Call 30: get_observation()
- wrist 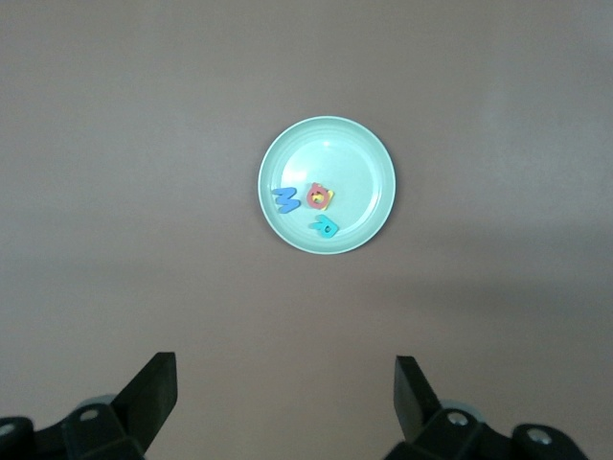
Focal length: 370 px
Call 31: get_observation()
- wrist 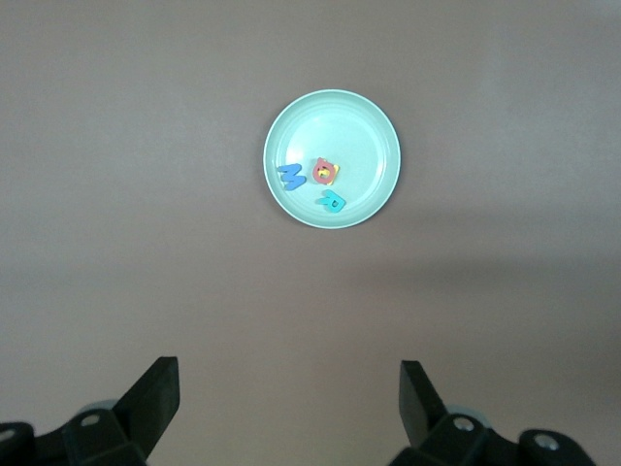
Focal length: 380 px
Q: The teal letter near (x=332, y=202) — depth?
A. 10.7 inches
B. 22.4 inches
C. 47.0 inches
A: B
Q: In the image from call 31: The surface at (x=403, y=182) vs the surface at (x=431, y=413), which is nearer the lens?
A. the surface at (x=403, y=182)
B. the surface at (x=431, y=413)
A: B
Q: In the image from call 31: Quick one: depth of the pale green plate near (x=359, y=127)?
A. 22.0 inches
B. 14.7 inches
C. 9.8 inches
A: A
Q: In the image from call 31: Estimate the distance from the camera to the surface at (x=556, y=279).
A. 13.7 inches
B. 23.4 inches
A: B
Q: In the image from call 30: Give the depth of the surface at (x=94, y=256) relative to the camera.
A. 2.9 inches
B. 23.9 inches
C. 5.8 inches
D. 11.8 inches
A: B
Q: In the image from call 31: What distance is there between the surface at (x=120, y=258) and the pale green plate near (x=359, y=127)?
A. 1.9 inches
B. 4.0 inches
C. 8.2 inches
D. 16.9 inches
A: D
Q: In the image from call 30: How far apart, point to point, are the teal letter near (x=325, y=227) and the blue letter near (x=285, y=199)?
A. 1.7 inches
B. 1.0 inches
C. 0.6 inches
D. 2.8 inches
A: D
